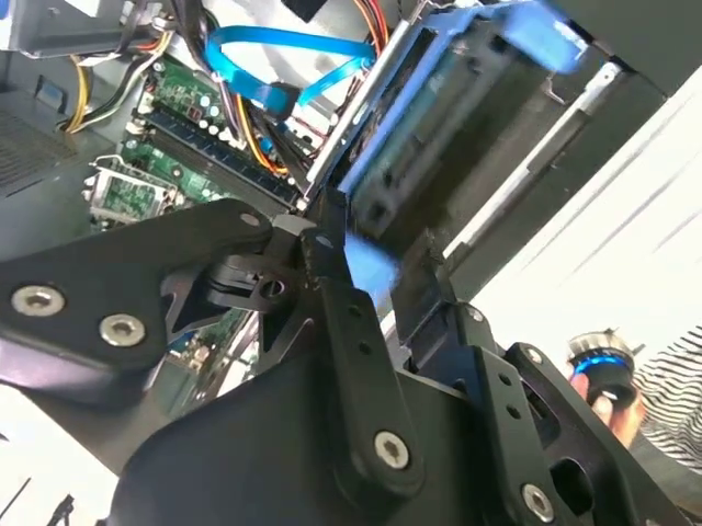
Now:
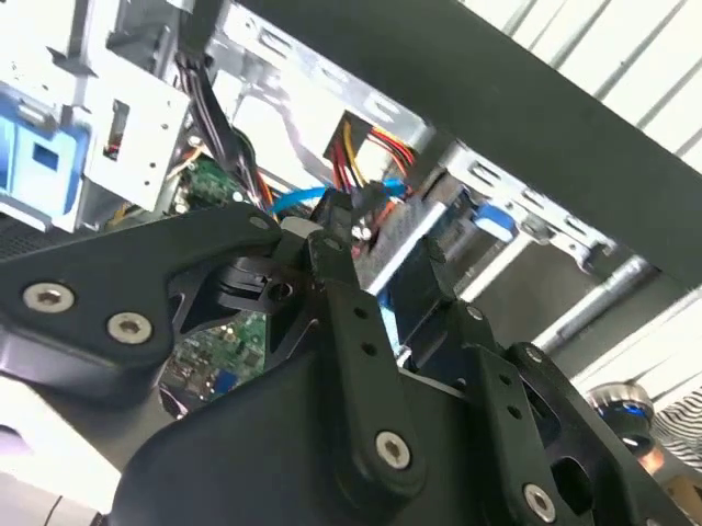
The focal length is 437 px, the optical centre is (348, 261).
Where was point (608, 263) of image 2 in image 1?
[580, 74]
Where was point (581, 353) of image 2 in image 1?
[554, 191]
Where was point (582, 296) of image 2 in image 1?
[555, 127]
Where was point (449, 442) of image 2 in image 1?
on the gripper
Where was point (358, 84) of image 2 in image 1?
out of view
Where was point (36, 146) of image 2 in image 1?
out of view
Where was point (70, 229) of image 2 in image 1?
[5, 48]
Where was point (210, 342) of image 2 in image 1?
hidden
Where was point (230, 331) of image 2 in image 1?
hidden
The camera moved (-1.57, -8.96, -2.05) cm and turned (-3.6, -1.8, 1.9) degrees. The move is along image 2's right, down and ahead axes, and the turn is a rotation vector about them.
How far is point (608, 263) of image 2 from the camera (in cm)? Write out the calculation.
Match in image 1: (580, 74)
Lens distortion: small
Without the rotation = (580, 74) rotated by (3.6, 1.8, -1.9) degrees = (598, 29)
Disparity in y = 29 - 263 = -234 px
Pixels from centre = 29 - 261 = -232 px
Depth = (focal length * move down - pixels from centre * move ahead) / disparity = (437 * (-8.96) - (-232) * (-2.05)) / (-234) = (-3915.52 - 475.6) / (-234) = -4391.12 / (-234) = 18.8 cm
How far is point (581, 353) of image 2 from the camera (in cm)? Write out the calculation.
Match in image 1: (554, 191)
Lens distortion: small
Without the rotation = (554, 191) rotated by (3.6, 1.8, -1.9) degrees = (571, 154)
Disparity in y = 154 - 353 = -199 px
Pixels from centre = 154 - 261 = -107 px
Depth = (focal length * move down - pixels from centre * move ahead) / disparity = (437 * (-8.96) - (-107) * (-2.05)) / (-199) = (-3915.52 - 219.35) / (-199) = -4134.87 / (-199) = 20.8 cm
